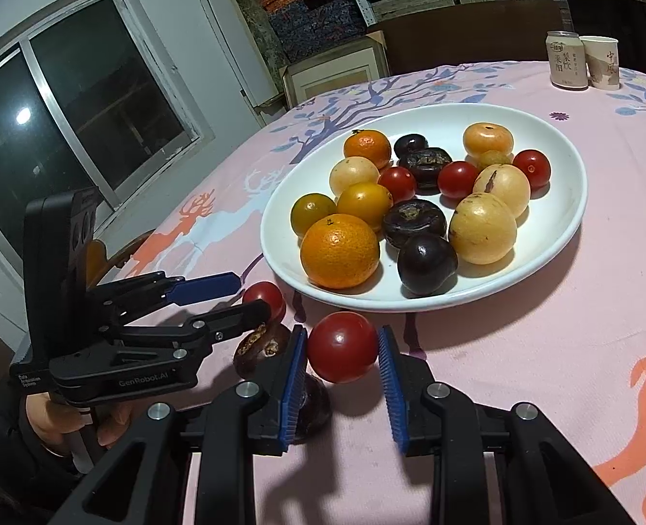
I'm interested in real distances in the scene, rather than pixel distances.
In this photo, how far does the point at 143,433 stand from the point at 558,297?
0.621ft

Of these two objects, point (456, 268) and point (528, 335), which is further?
point (456, 268)

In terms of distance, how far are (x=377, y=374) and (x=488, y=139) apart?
195mm

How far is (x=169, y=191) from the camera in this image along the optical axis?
1264 millimetres

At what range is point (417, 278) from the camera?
147 mm

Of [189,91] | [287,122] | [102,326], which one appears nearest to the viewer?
[102,326]

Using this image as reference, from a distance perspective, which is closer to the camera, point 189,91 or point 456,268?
point 456,268

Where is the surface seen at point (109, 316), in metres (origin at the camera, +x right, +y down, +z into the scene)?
(-0.136, 0.034, 0.151)

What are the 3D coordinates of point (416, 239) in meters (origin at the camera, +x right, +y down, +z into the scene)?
(0.049, -0.012, 0.151)

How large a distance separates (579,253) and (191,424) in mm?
211

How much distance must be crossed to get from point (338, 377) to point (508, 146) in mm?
216

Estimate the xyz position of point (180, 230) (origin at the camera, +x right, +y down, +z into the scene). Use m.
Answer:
(-0.209, -0.045, 0.400)

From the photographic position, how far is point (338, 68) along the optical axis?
4.158ft

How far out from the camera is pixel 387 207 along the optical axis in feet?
0.641

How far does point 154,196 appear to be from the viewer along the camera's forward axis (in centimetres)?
121.2

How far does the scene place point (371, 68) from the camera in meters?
1.175

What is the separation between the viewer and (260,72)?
1441mm

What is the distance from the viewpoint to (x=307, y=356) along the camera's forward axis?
11.6cm

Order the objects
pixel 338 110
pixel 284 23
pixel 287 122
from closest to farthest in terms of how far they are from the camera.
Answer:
pixel 338 110 < pixel 287 122 < pixel 284 23

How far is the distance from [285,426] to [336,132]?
1.412 ft

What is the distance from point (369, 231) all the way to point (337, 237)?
0.020 metres

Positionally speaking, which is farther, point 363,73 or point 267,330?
point 363,73

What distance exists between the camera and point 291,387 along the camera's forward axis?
8.3 centimetres
